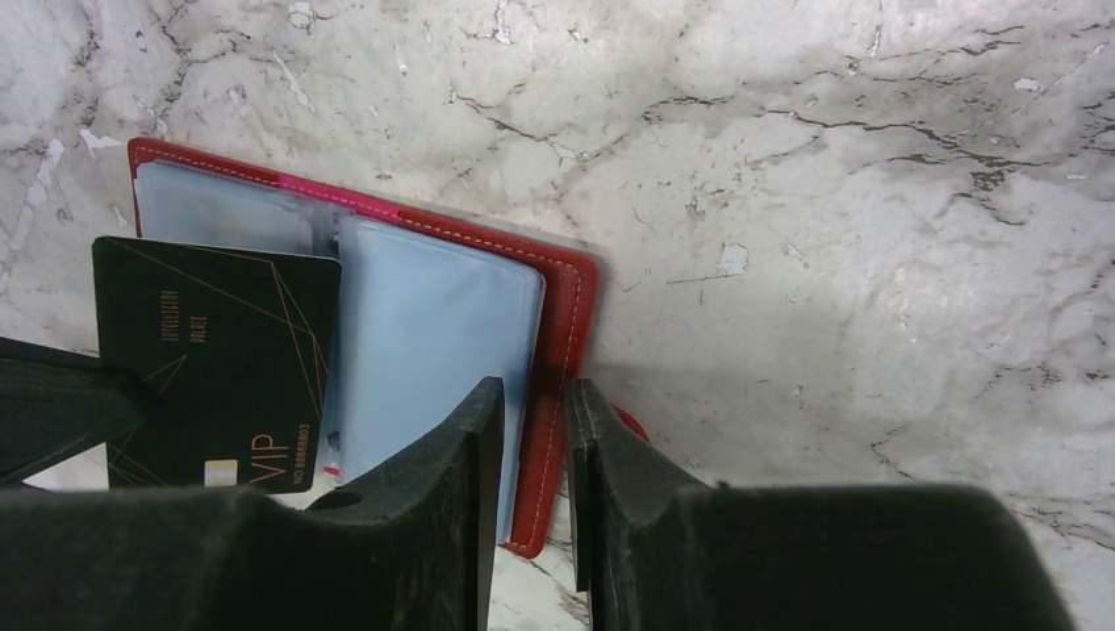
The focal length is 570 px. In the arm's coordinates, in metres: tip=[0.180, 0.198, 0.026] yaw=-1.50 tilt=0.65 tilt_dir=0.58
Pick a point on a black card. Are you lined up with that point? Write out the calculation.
Black card: pixel (214, 314)
Going straight down, the gripper lands at: (547, 376)
Error right in the picture ≈ -0.082 m
Error up in the picture ≈ 0.018 m
Picture right, in the arm's axes = (cos(yaw), sin(yaw)) = (cos(-1.50), sin(-1.50)) = (0.071, -0.997)
Picture up, in the arm's axes = (-sin(yaw), cos(yaw)) = (0.997, 0.071)
Move = error right · picture right + error up · picture up = -0.082 · (0.071, -0.997) + 0.018 · (0.997, 0.071) = (0.012, 0.083) m
New position = tip + move = (0.180, 0.198) + (0.012, 0.083) = (0.192, 0.281) m
Length of the move = √(0.012² + 0.083²) = 0.084 m
Lined up (within 0.02 m)? 0.084 ≥ 0.02, so no
